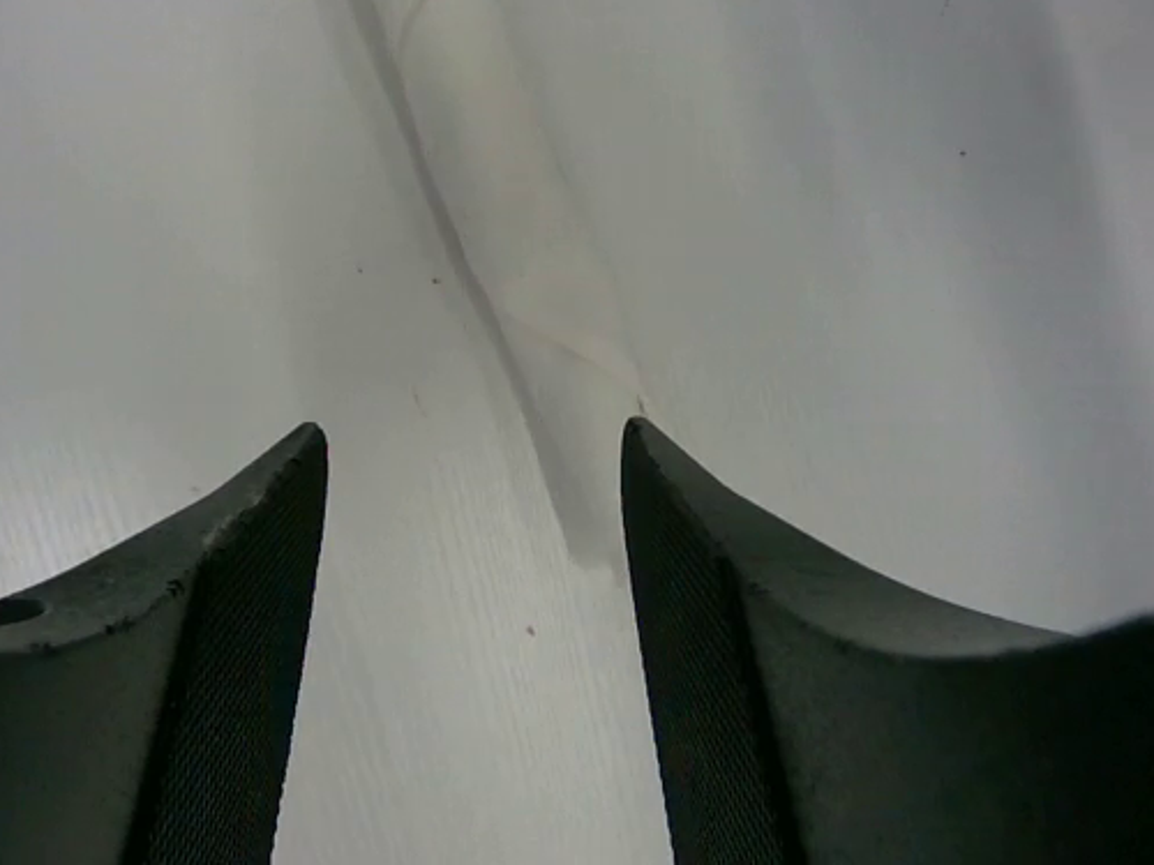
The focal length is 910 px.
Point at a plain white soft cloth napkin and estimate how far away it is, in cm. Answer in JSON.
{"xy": [538, 266], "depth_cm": 34.5}
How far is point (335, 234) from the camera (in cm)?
33.7
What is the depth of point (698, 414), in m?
0.37
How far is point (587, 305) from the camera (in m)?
0.34
